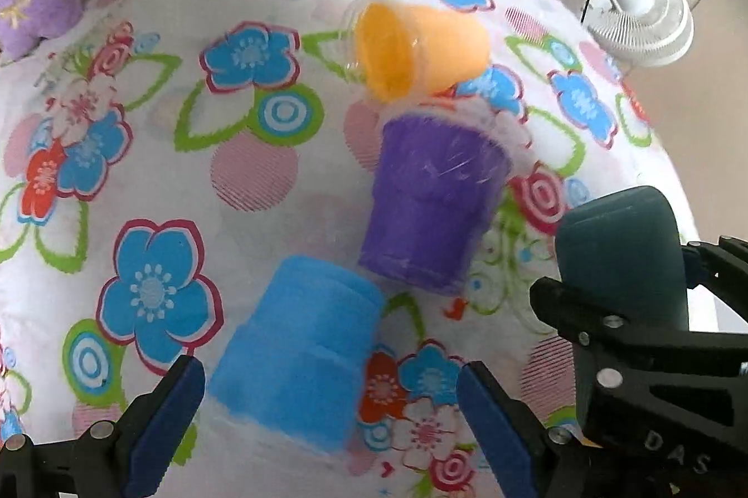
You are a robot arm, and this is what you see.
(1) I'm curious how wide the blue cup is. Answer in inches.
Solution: 2.0 inches
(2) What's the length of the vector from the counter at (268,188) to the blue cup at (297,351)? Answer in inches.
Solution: 4.3 inches
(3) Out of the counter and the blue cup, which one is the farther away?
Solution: the counter
